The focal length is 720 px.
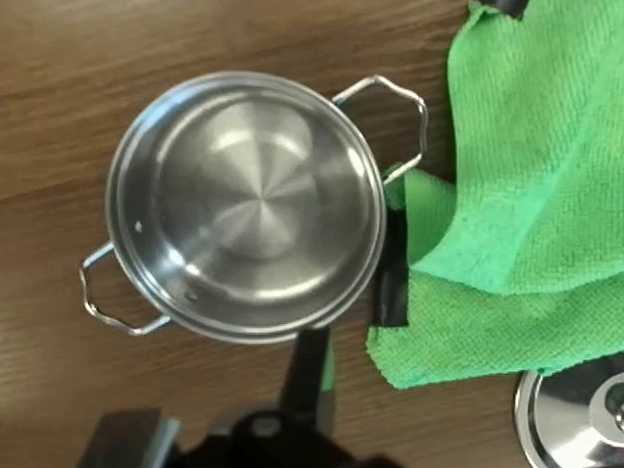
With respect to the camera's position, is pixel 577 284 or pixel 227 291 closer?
pixel 577 284

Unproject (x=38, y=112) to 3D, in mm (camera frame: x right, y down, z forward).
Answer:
(-105, -47, 303)

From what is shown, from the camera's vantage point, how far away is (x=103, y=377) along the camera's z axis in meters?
0.328

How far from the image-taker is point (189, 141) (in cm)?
29.5

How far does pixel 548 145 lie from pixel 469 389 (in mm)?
125

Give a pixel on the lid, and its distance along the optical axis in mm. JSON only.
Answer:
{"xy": [616, 438], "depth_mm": 301}

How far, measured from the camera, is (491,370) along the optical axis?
0.285m

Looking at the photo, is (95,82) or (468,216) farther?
(95,82)

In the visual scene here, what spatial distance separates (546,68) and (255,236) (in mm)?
132

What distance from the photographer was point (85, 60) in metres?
0.296

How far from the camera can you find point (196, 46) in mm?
289

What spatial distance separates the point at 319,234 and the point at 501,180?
3.38 inches

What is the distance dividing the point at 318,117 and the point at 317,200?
3.5 centimetres

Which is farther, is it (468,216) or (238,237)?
(238,237)

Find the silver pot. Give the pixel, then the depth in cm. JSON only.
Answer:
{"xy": [247, 207], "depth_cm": 29.9}

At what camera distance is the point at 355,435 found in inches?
12.56

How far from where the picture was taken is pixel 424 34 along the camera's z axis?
0.276 metres

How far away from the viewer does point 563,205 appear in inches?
10.47

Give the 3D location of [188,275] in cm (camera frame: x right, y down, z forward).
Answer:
(-5.0, 1.7, 30.4)
